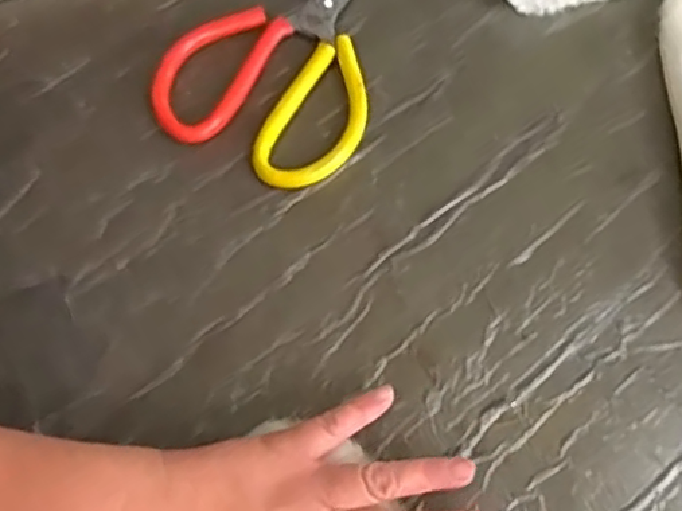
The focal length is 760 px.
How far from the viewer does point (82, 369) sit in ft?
1.330

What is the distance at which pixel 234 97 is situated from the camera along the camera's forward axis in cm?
45.4

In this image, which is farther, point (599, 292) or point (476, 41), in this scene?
point (476, 41)

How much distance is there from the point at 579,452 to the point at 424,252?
0.135 meters

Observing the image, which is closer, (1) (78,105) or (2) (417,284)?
(2) (417,284)

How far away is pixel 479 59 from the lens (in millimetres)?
461

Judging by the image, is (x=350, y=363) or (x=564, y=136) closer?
(x=350, y=363)

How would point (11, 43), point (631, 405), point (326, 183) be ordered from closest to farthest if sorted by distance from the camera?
point (631, 405) < point (326, 183) < point (11, 43)

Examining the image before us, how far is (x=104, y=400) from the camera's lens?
0.398m

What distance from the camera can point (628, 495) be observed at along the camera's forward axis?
0.358 meters

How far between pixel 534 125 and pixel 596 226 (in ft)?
0.236

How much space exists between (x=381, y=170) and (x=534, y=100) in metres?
0.102

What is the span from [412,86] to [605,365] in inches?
7.81

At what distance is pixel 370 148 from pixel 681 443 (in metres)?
0.234

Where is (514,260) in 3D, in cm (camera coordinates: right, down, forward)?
(9.7, 0.3, 41.0)

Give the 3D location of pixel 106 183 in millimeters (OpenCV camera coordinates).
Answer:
(-130, -39, 442)

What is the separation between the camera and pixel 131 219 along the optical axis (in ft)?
1.424

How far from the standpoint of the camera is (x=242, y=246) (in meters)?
0.424

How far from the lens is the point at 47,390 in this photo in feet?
1.324

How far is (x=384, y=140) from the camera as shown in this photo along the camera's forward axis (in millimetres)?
444

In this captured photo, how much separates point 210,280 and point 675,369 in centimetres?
25.3

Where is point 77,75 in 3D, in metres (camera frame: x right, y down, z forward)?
(-0.155, -0.106, 0.475)

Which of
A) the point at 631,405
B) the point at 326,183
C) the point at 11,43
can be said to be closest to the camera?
the point at 631,405
